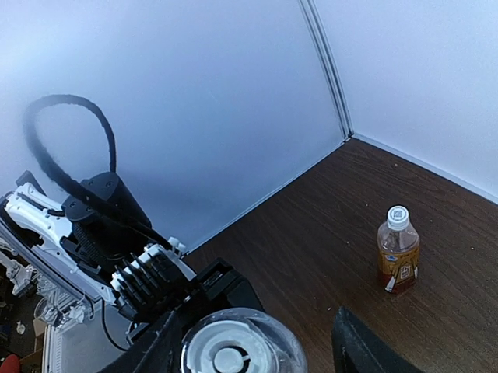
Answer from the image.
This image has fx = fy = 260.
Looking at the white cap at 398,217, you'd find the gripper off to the left in this shot.
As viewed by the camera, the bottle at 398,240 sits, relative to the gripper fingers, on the right.
